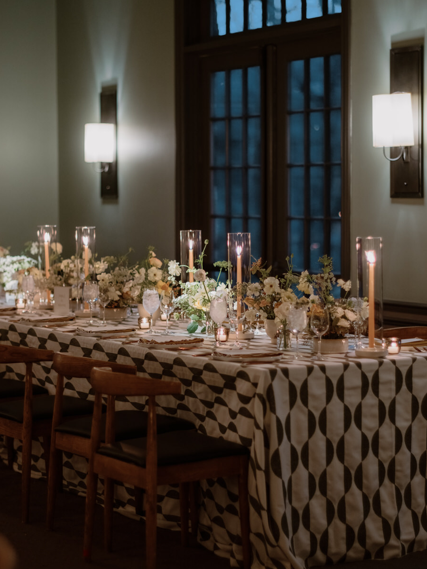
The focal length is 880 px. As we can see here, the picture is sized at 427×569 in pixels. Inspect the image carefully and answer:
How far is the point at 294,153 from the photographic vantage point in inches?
253

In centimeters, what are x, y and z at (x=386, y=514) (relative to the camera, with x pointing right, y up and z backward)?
(72, -95, -367)

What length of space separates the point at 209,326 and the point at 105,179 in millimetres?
3853

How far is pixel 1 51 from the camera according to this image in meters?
8.00

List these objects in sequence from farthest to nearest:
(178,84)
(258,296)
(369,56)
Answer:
1. (178,84)
2. (369,56)
3. (258,296)

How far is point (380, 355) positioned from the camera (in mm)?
3635

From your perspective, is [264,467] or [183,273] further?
[183,273]

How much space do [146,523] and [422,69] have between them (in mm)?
3298

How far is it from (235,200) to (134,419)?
343 centimetres

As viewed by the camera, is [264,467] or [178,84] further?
[178,84]

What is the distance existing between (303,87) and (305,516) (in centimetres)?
371

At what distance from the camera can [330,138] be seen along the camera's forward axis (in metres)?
6.16

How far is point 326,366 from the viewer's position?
3.51 m

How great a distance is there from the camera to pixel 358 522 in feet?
11.9

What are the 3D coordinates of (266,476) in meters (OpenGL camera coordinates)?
(0.20, -0.74, -3.41)

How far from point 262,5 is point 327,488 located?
13.7 ft

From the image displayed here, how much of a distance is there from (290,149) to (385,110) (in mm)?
1208

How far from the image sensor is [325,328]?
3654mm

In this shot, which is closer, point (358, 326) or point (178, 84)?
point (358, 326)

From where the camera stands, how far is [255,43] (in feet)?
21.7

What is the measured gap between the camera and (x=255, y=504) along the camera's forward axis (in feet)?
11.5

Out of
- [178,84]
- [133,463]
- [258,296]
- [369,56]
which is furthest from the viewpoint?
[178,84]

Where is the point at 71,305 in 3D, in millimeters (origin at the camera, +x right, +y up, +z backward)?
(-842, -124, -5205)
